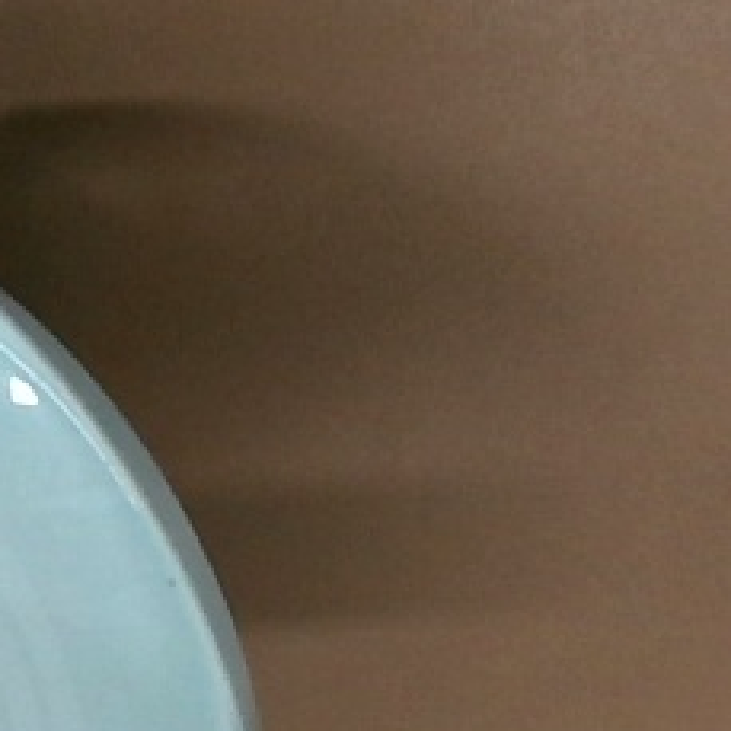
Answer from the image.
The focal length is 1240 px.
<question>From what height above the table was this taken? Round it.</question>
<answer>0.22 m.</answer>
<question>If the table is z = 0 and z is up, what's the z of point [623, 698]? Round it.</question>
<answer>0.00 m.</answer>
